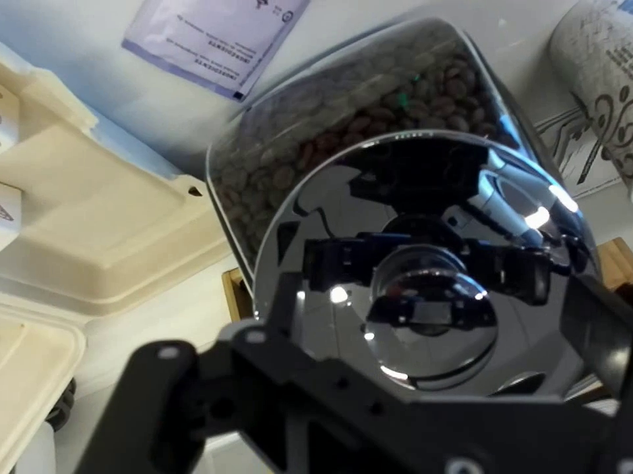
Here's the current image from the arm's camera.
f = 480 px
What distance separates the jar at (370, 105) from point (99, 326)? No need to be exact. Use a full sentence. The vector from the jar at (370, 105) to point (99, 326) has a length of 13 inches.
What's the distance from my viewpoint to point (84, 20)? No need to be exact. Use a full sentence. The distance between the lens and point (84, 20) is 8 inches.
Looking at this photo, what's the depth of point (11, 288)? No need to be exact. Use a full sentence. Point (11, 288) lies at roughly 12 inches from the camera.
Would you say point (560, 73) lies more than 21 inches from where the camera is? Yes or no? No
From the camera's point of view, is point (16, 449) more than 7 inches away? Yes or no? Yes
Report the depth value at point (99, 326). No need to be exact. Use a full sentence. The distance from the camera to point (99, 326) is 17 inches.
